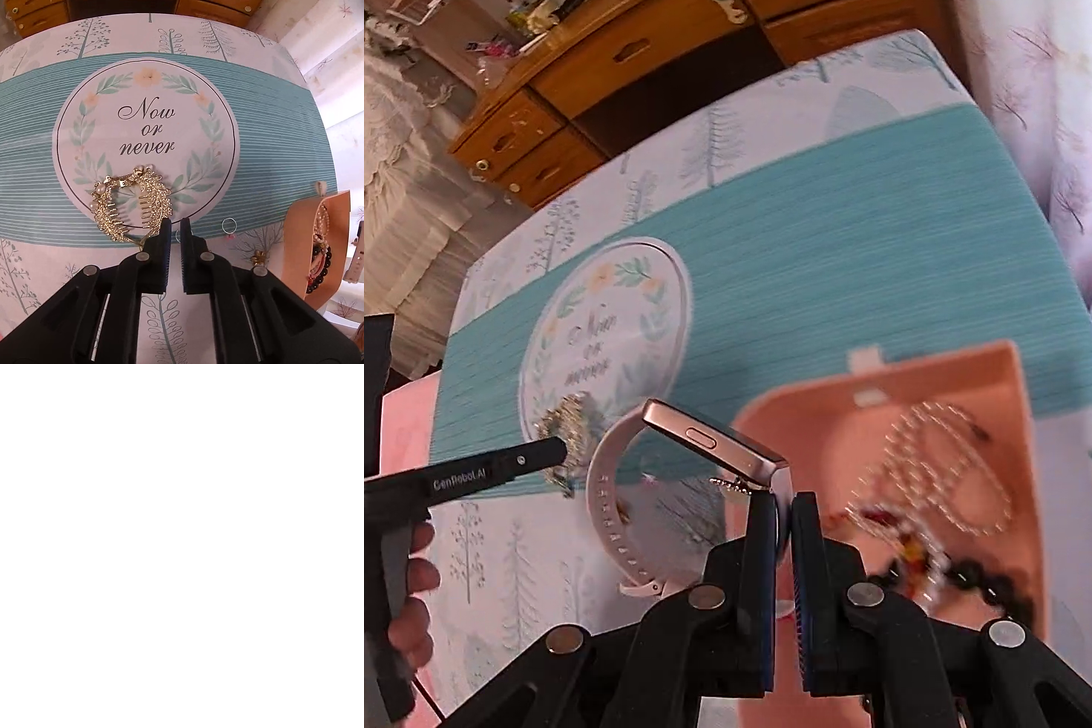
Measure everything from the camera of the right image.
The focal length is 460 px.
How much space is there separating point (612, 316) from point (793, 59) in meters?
0.71

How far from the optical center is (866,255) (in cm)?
25.2

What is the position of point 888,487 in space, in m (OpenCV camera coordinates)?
(0.073, 0.057, 0.195)

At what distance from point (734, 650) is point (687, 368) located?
0.766 feet

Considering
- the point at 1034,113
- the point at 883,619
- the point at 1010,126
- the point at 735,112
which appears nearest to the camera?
the point at 883,619

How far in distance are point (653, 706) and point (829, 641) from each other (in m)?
0.03

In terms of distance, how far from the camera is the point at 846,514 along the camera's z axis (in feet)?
0.66

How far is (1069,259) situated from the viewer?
440mm

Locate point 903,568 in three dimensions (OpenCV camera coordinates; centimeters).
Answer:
(7.3, 8.7, 16.8)

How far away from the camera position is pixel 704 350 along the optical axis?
0.950 ft

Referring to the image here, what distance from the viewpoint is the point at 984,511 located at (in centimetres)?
16.8

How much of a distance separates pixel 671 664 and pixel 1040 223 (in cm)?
26.1

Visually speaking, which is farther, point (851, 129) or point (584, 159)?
point (584, 159)

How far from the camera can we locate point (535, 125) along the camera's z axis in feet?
2.95

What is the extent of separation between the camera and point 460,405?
0.47m

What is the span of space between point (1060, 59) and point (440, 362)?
2.20m

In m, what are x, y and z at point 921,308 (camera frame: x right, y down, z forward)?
(0.100, -0.030, 0.222)

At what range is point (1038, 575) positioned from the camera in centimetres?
11.9

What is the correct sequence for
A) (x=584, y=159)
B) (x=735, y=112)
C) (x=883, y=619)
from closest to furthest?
(x=883, y=619), (x=735, y=112), (x=584, y=159)

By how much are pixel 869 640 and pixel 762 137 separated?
36.6cm

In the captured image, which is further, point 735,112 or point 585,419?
point 735,112

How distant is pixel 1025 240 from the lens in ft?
0.66
